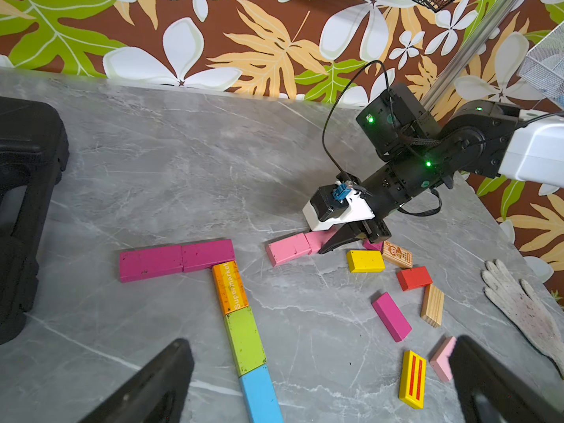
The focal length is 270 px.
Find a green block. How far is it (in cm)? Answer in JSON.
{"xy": [247, 347], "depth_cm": 29.2}
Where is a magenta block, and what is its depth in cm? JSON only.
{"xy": [394, 320], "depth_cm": 38.8}
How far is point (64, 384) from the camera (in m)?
0.232
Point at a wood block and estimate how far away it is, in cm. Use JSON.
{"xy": [228, 282], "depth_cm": 32.2}
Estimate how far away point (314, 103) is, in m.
0.651
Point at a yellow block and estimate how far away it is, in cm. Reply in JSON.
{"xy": [415, 365], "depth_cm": 36.4}
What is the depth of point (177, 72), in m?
0.498
